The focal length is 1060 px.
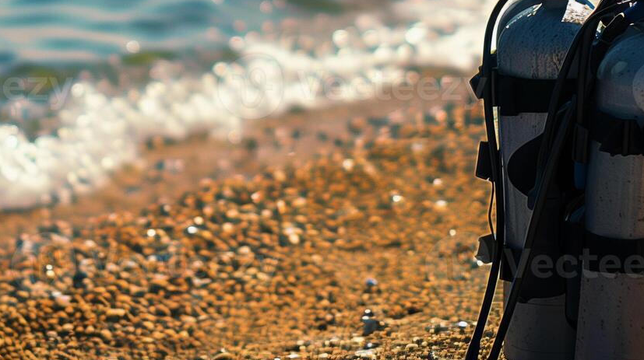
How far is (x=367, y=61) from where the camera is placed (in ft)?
24.2

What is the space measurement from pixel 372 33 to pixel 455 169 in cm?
248

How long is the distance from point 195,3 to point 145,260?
3.70 m

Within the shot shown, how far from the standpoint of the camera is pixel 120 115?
6.57 metres

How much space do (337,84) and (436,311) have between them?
3.09m

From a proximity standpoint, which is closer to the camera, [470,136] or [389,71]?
[470,136]

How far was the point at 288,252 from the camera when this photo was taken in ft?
16.5

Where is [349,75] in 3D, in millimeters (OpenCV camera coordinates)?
(181, -706, 7172)

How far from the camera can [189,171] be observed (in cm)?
603

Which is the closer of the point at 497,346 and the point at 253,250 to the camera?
the point at 497,346

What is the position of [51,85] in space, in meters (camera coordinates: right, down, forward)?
(-1.77, -0.62, 6.83)

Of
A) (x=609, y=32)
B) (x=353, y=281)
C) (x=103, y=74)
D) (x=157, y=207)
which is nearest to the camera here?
(x=609, y=32)

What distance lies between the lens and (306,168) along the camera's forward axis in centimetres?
589

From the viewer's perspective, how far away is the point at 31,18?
308 inches

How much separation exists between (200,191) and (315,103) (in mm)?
1372

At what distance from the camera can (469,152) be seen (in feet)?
18.9

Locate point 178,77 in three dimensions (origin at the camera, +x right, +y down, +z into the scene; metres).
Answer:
(-0.97, -0.69, 7.11)

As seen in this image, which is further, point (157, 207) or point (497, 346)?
point (157, 207)

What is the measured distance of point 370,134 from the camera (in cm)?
625

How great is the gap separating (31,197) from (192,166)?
0.95m

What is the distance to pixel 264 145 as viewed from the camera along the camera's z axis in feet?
20.6

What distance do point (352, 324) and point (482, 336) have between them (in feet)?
3.08

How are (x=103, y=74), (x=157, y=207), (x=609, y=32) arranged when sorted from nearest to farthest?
(x=609, y=32) < (x=157, y=207) < (x=103, y=74)
